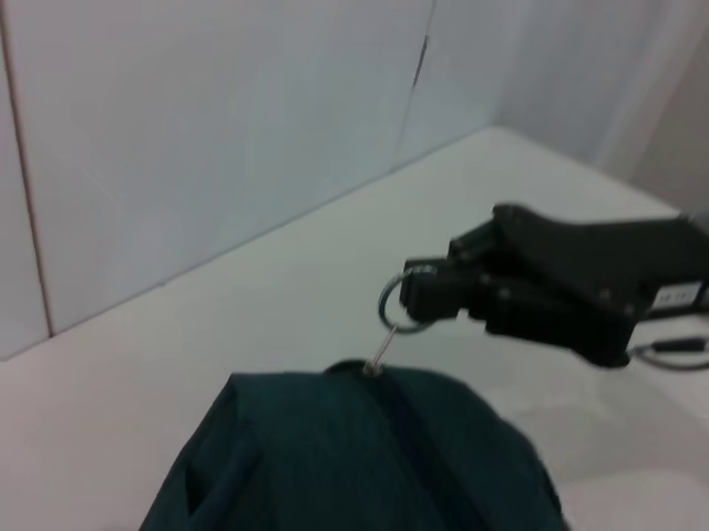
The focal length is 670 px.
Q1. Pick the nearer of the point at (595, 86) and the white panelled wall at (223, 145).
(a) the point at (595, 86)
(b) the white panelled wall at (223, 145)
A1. (b) the white panelled wall at (223, 145)

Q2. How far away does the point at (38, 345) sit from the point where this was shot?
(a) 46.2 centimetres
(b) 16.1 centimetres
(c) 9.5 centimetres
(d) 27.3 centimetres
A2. (a) 46.2 centimetres

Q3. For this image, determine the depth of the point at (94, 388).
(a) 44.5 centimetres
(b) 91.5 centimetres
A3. (a) 44.5 centimetres

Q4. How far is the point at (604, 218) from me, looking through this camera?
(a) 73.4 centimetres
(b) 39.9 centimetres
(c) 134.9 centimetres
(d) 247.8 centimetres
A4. (a) 73.4 centimetres

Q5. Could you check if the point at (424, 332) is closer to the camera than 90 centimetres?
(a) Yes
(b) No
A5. (a) Yes

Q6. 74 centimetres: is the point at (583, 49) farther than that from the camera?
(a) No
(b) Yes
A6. (b) Yes

